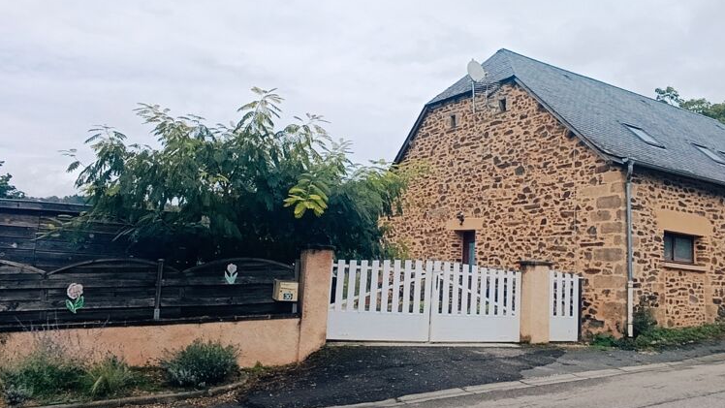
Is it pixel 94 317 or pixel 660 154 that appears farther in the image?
pixel 660 154

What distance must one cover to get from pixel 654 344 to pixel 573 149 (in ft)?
14.1

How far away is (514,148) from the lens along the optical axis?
1413cm

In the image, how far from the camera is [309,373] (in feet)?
25.7

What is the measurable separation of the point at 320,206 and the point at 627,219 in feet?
21.2

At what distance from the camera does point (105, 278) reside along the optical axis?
771 cm

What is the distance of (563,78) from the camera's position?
1697cm

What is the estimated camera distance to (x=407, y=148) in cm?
1819

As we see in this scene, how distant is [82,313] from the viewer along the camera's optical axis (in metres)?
7.54

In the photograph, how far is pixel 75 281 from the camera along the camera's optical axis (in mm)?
7543

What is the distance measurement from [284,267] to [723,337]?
917 cm

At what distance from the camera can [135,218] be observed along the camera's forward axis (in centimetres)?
857

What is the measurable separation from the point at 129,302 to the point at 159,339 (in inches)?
24.2

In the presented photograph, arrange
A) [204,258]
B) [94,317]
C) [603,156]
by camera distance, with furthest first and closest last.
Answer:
[603,156] > [204,258] > [94,317]

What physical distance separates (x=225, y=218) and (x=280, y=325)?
169 cm

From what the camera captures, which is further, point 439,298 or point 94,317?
point 439,298

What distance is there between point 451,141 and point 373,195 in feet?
25.4

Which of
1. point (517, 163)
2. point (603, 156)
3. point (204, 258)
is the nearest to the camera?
point (204, 258)

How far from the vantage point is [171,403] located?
6.70 metres

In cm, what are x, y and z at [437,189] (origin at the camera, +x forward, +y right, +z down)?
(1656, 215, -42)

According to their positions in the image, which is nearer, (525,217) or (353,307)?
(353,307)

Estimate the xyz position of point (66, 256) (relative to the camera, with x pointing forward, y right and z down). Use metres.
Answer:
(10.01, -4.92, 0.86)

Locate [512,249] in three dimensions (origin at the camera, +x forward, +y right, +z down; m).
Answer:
(13.88, 3.59, 1.08)
